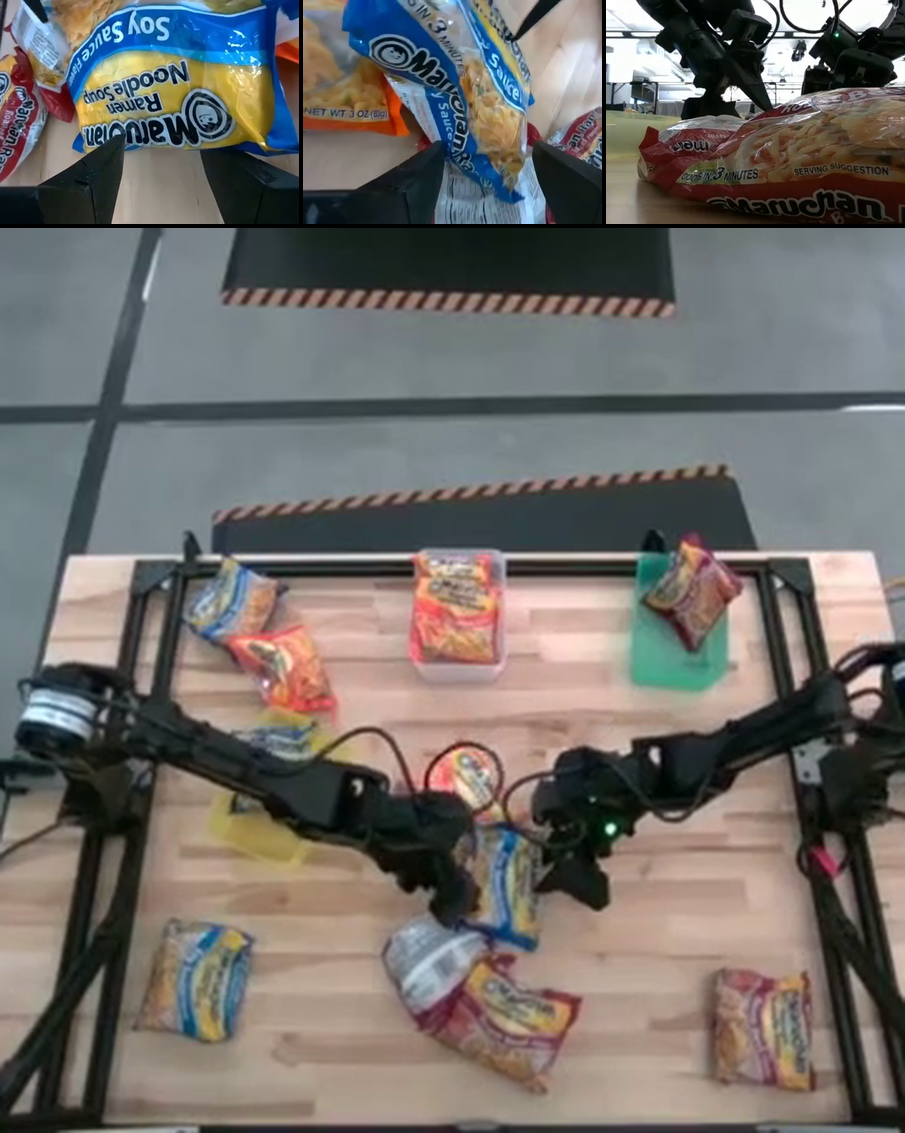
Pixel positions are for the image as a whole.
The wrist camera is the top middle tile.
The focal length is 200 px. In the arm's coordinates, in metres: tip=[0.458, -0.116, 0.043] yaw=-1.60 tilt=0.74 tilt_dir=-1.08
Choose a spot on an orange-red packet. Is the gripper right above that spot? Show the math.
Orange-red packet: pixel (326, 81)
Going straight down, the gripper lands at: (489, 149)
Gap right in the picture ~ -0.071 m
Gap up in the picture ~ 0.032 m
Picture right, in the arm's axes = (cos(yaw), sin(yaw)) = (cos(-1.60), sin(-1.60)) = (-0.029, -1.000)
Picture up, in the arm's axes = (-sin(yaw), cos(yaw)) = (1.000, -0.029)
Move = gap right * picture right + gap up * picture up = -0.071 * (-0.029, -1.000) + 0.032 * (1.000, -0.029) = (0.034, 0.070) m
Goal = tip + move = (0.458, -0.116) + (0.034, 0.070) = (0.492, -0.046) m
Distance to move = sqrt(0.034**2 + 0.070**2) = 0.078 m
Lined up (within 0.02 m)? 0.078 >= 0.02, so no
